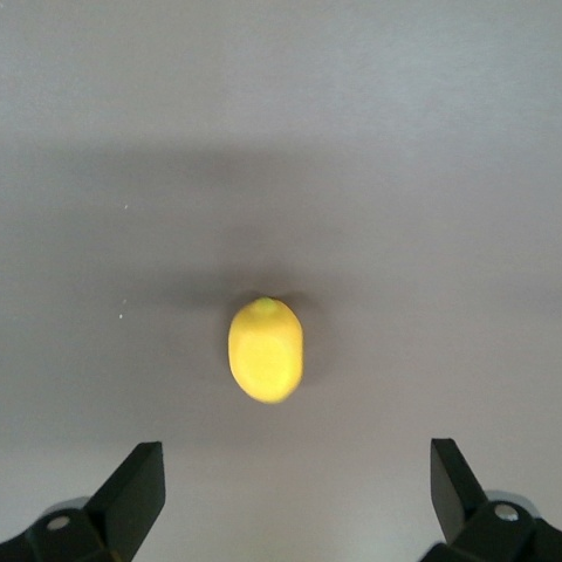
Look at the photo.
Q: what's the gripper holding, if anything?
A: nothing
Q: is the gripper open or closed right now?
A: it's open, with the two fingers spread wide apart.
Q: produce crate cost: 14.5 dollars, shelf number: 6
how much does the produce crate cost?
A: the produce crate costs 14.5 dollars.
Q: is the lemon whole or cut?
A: whole
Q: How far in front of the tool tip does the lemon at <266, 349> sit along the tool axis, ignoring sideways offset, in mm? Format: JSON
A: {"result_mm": 186}
